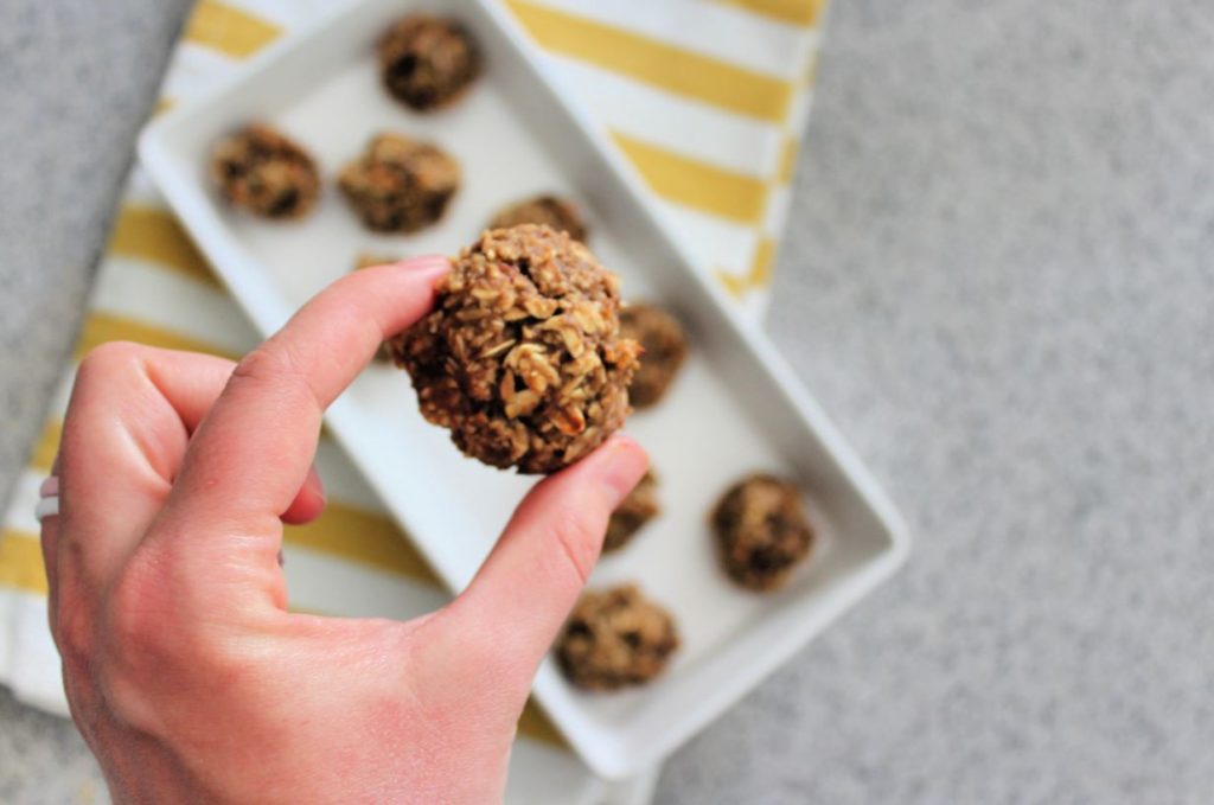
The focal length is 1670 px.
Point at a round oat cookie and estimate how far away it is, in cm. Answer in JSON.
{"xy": [523, 351], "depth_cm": 28.7}
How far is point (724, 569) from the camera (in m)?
0.41
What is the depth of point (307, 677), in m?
0.26
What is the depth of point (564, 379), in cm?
28.8
